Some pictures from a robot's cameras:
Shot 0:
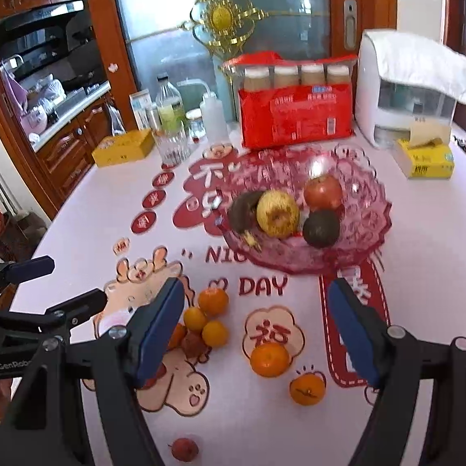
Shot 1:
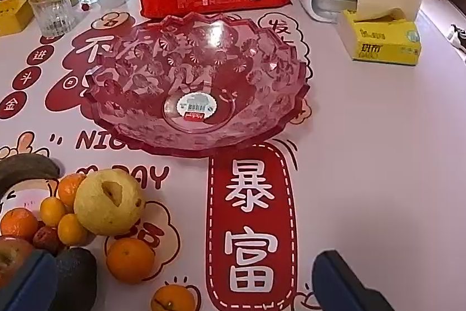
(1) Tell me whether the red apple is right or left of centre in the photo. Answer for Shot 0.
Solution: Right
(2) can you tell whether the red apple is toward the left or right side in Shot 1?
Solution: Left
